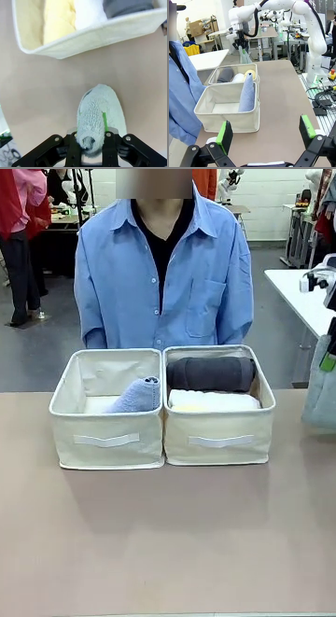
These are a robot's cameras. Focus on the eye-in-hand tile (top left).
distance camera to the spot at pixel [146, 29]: 22 centimetres
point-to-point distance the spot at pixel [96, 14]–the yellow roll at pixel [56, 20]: 8 centimetres
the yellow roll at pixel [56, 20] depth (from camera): 23 centimetres
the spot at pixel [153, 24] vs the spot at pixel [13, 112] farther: The spot at pixel [13, 112]
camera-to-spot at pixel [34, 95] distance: 37 centimetres
